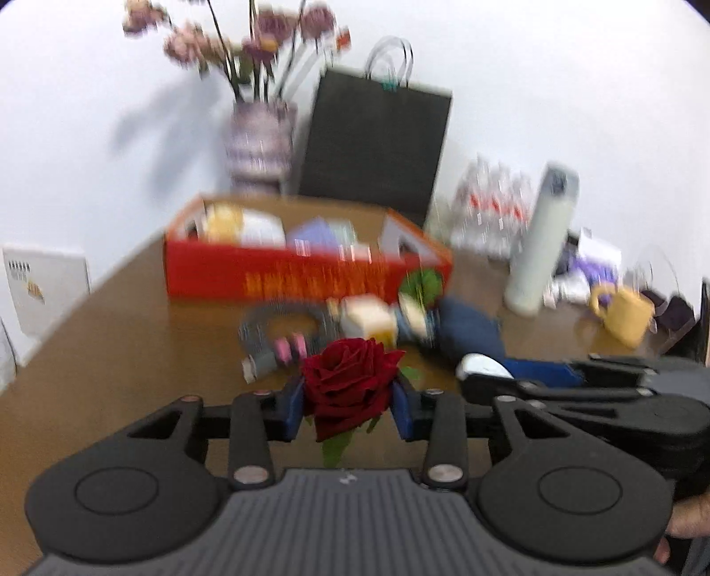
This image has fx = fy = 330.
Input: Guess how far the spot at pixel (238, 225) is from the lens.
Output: roughly 44.4 centimetres
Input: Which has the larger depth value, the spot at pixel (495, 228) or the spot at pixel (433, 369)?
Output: the spot at pixel (495, 228)
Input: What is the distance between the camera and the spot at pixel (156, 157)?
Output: roughly 61.2 centimetres
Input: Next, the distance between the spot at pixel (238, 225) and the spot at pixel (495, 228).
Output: roughly 58.7 centimetres
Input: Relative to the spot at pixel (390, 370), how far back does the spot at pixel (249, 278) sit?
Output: roughly 19.8 centimetres
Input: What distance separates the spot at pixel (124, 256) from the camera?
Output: roughly 70.3 centimetres
